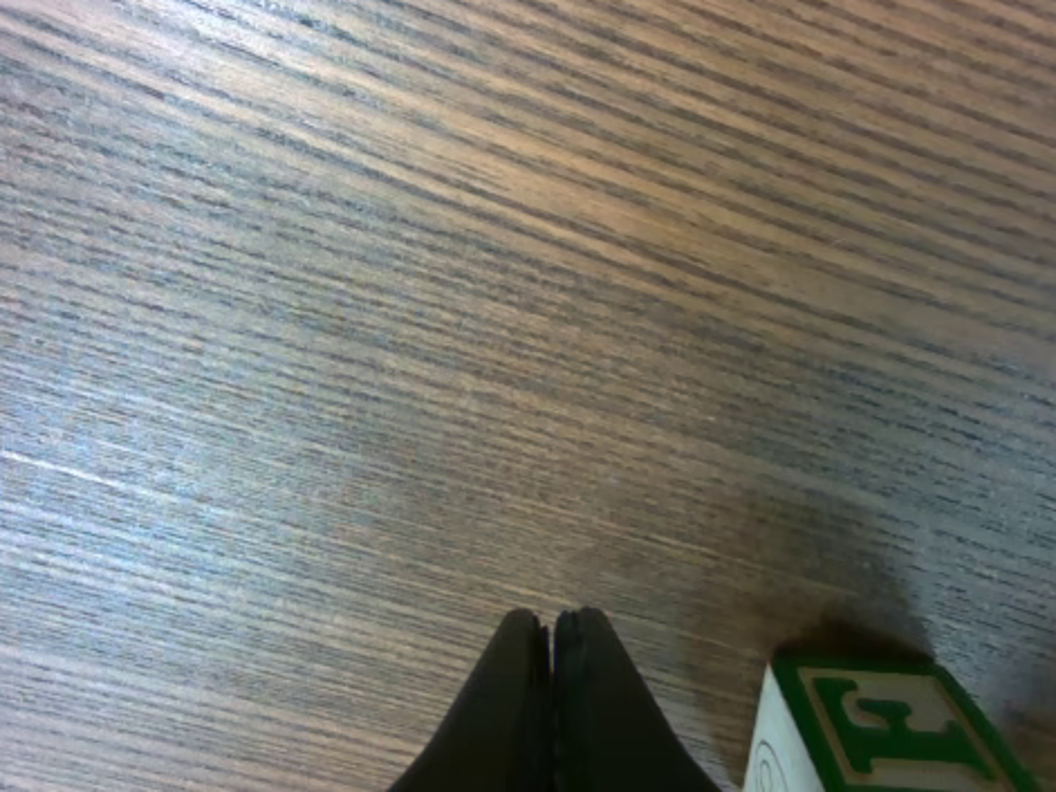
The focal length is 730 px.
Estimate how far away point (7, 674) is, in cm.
12.0
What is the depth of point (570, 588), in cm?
11.4
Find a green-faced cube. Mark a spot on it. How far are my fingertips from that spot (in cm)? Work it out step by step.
Where the fingertips would meet: at (553, 648), depth ~ 9.5 cm
Green-faced cube: at (868, 725), depth ~ 10.3 cm
Forward = object depth - fingertip depth = 10.3 - 9.5 = 0.8 cm
Right of the fingertips ~ 4.5 cm
Down from the fingertips ~ 1.4 cm
Straight-line distance = sqrt(forward**2 + right**2 + down**2) = sqrt(0.8**2 + 4.5**2 + 1.4**2) = 4.8 cm
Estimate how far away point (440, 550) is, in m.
0.113
